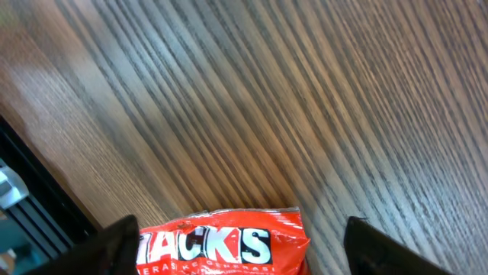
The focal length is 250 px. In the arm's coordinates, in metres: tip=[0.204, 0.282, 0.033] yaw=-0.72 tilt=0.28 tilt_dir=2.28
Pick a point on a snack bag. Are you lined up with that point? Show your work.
Snack bag: pixel (229, 240)
Where the gripper would land: (264, 170)
Offset right in the image ≈ -0.011 m
Offset up in the image ≈ -0.024 m
Image right, in the arm's axes = (cos(yaw), sin(yaw)) = (cos(-0.72), sin(-0.72)) = (0.752, -0.659)
Image up, in the arm's axes = (-sin(yaw), cos(yaw)) = (0.659, 0.752)
Move = offset right · image right + offset up · image up = -0.011 · (0.752, -0.659) + (-0.024) · (0.659, 0.752) = (-0.024, -0.011) m
Goal = tip + move = (0.204, 0.282) + (-0.024, -0.011) = (0.180, 0.271) m
Length of the move = √((-0.024)² + (-0.011)²) = 0.026 m
Lined up (within 0.02 m)? 0.026 ≥ 0.02, so no
